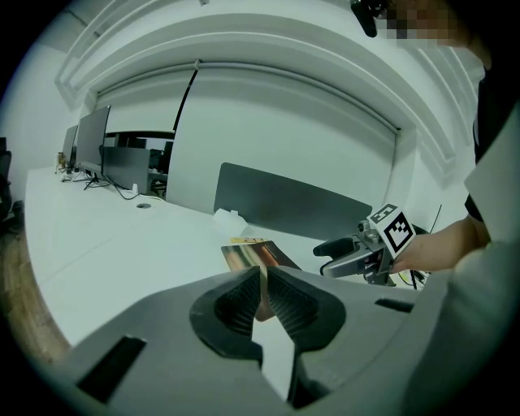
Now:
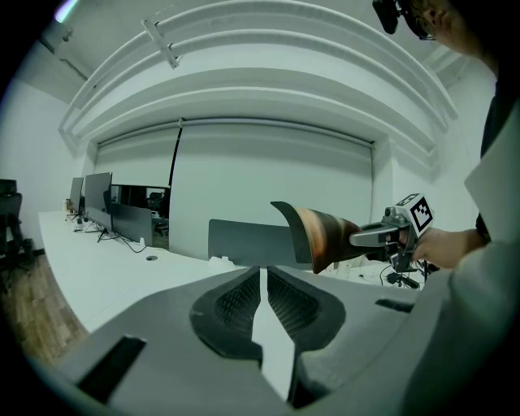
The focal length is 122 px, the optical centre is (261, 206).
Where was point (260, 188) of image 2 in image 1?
[280, 144]
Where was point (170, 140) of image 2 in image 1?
[182, 82]
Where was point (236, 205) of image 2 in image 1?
[250, 159]
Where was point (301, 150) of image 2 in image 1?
[330, 114]
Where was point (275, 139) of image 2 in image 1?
[304, 95]
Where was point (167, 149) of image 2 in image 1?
[178, 92]
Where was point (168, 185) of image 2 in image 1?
[173, 130]
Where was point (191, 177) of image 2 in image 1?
[200, 122]
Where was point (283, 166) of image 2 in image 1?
[309, 126]
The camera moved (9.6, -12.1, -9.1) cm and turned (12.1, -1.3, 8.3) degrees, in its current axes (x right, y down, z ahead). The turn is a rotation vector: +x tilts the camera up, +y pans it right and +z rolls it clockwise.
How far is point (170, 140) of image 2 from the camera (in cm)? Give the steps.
Same point in image 1: (182, 82)
Lens distortion: too large to triangulate
Depth by eye: about 89.4 cm
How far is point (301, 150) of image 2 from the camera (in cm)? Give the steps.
Same point in image 1: (330, 114)
Lens distortion: too large to triangulate
Depth by eye: about 87.9 cm
